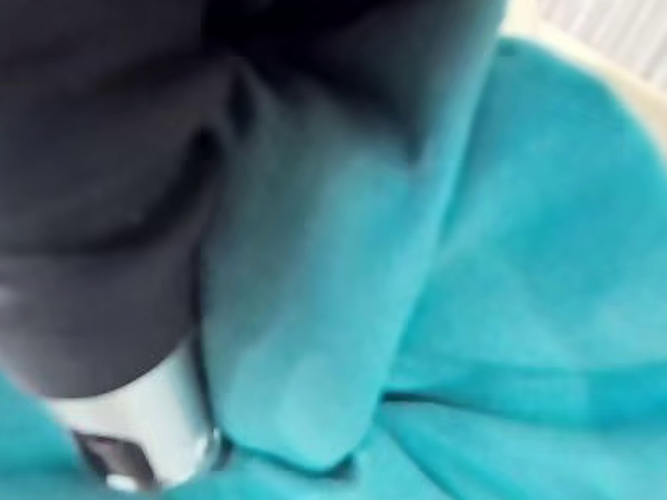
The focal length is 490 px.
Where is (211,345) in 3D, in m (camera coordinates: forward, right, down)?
(0.080, -0.020, 0.016)

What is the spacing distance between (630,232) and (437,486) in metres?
0.060

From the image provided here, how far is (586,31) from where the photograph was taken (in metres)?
1.155

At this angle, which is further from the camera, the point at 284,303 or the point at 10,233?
the point at 284,303

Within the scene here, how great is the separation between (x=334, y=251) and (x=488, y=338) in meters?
0.037

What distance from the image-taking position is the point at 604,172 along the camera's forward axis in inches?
3.17

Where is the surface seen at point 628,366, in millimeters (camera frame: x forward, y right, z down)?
(97, 55, 22)

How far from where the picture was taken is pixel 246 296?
0.076 m

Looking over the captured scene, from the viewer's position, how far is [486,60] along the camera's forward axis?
0.065 metres

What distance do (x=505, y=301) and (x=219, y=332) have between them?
0.162 ft

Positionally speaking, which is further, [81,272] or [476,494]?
[476,494]

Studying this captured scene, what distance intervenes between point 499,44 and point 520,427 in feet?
0.232

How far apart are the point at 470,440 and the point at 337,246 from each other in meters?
0.053

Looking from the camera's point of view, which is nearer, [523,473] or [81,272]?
[81,272]

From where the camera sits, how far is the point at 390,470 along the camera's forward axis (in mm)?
96

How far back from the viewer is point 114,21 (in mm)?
45

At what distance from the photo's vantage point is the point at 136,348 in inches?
2.75

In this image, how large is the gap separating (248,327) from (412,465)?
4.7cm

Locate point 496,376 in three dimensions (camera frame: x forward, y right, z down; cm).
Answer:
(9.5, 3.0, 2.4)

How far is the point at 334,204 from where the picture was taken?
0.070 meters

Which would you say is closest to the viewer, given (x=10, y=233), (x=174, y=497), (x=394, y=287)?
(x=10, y=233)

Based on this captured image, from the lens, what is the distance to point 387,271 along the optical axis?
2.93 inches

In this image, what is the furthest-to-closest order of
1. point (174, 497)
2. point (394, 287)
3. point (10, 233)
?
1. point (174, 497)
2. point (394, 287)
3. point (10, 233)
